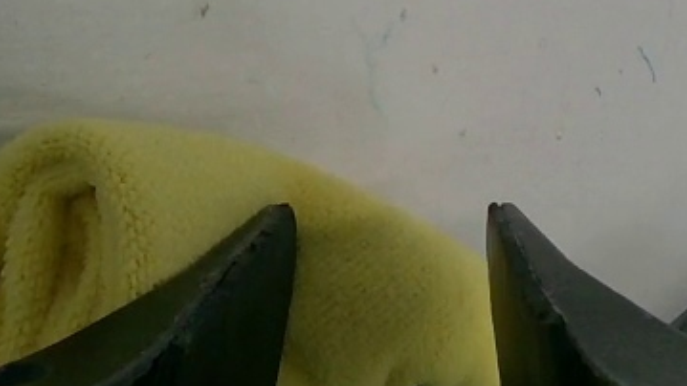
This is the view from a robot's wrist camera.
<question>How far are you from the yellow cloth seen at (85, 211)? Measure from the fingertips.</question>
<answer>About 6 centimetres.</answer>
